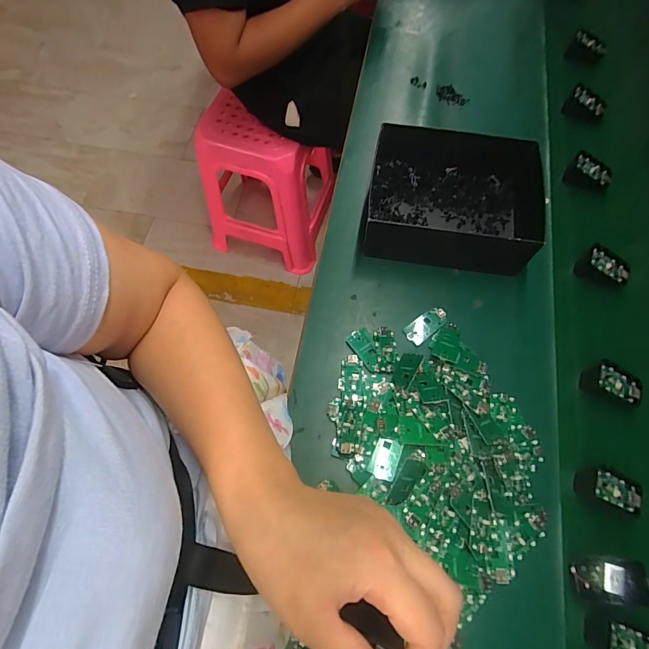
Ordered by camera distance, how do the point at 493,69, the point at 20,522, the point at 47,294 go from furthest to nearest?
1. the point at 493,69
2. the point at 47,294
3. the point at 20,522

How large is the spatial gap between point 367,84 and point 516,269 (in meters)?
0.482

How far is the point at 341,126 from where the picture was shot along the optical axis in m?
0.981

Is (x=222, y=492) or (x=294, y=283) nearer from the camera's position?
(x=222, y=492)

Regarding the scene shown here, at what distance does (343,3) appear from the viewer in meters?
0.783

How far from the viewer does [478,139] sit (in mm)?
606

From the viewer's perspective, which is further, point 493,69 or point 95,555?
point 493,69

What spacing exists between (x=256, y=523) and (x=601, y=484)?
453 mm

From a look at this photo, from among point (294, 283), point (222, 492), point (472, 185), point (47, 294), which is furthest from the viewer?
point (294, 283)

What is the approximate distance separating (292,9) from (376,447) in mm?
810

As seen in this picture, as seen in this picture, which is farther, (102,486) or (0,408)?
(102,486)

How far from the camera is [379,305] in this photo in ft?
1.906

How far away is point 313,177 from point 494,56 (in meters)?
0.884

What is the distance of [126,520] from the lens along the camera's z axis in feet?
0.526

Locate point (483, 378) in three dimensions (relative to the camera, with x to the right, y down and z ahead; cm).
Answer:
(21.0, 7.1, 52.7)

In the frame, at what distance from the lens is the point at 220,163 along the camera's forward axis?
43.72 inches

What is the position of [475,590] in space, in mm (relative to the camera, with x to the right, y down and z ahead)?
(163, 288, 431)

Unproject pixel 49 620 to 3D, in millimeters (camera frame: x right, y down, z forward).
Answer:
(-95, 102, 137)

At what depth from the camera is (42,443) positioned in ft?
0.462

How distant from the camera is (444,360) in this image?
530mm

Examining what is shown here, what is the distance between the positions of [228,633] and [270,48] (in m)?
0.913

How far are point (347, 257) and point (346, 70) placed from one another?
1.816 feet

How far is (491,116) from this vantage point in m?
0.738
